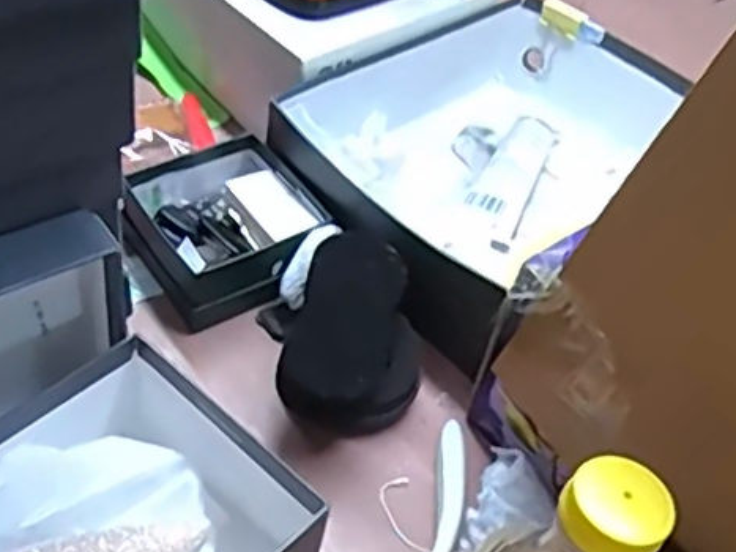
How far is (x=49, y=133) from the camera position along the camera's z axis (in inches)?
16.86

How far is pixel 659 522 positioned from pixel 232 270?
0.34m

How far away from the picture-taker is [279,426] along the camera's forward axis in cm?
58.1

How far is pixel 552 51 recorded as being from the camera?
0.84 meters

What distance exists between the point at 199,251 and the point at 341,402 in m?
0.18

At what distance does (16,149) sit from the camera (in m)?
0.42

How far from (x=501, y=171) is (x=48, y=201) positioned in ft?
1.40

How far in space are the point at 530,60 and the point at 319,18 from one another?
0.23 m

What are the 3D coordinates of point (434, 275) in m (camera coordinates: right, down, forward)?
(0.045, 0.000, 0.661)

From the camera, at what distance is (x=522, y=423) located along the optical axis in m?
0.56

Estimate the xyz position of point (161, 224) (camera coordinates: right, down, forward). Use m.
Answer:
(-0.155, -0.038, 0.644)

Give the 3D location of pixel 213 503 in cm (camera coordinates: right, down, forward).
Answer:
(-9.1, 13.3, 50.5)

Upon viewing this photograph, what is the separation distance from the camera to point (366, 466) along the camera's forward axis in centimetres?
57.6

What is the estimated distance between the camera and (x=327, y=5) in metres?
0.74

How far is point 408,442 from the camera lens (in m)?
0.59

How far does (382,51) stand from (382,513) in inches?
15.24

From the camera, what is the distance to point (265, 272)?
0.62 m
